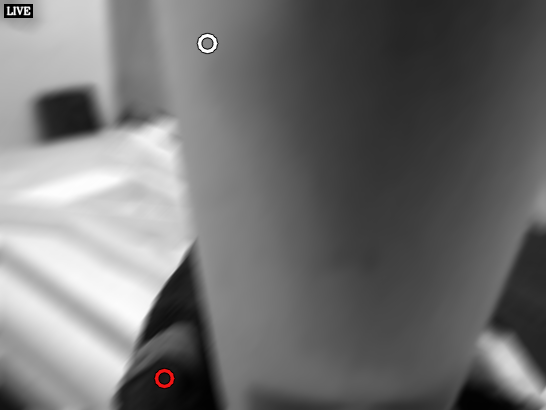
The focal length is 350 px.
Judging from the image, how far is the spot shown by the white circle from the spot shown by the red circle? 6 cm
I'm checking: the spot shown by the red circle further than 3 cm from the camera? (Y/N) Y
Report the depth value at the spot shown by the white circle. 5 cm
